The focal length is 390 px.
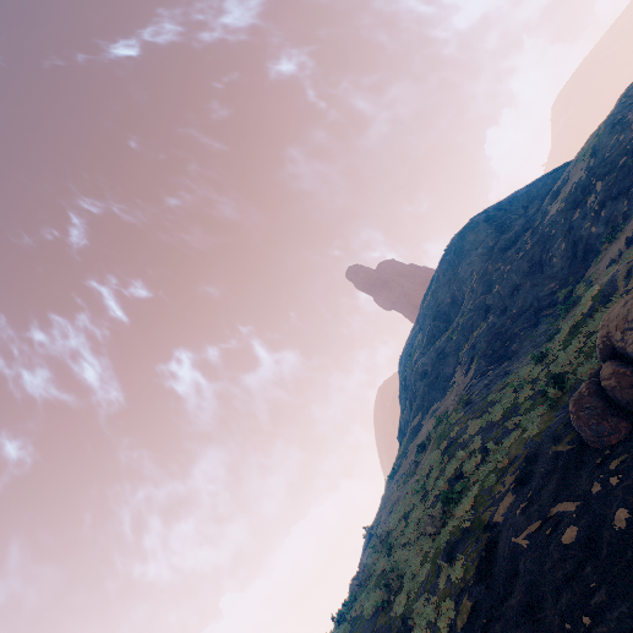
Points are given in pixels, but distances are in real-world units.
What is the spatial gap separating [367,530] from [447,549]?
17493 millimetres

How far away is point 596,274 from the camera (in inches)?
880

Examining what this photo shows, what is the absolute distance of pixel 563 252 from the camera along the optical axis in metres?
27.6

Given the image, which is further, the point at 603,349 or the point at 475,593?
the point at 603,349

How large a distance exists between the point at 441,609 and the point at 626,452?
6.27m

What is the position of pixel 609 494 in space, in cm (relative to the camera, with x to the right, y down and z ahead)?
(650, 395, 924)

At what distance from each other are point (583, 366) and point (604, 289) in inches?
178

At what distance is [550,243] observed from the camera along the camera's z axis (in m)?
29.9

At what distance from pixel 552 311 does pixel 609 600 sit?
20.5 meters

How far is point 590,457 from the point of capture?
10.5m

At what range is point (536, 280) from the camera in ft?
95.7

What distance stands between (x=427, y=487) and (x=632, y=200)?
19522mm

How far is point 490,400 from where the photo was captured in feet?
67.1

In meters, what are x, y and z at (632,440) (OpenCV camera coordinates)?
(7.47, 2.93, 9.87)

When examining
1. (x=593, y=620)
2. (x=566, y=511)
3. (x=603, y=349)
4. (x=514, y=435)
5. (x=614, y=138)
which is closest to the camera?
(x=593, y=620)

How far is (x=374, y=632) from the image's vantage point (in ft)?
46.2

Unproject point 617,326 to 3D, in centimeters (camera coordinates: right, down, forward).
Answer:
(810, 26, 1117)

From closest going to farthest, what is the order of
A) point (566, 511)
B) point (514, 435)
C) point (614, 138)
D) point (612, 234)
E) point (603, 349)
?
point (566, 511), point (603, 349), point (514, 435), point (612, 234), point (614, 138)

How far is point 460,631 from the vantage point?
32.4 feet

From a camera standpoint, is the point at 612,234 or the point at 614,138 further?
the point at 614,138

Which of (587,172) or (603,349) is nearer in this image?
(603,349)

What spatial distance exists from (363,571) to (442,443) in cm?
719

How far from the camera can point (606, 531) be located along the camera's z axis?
28.4ft
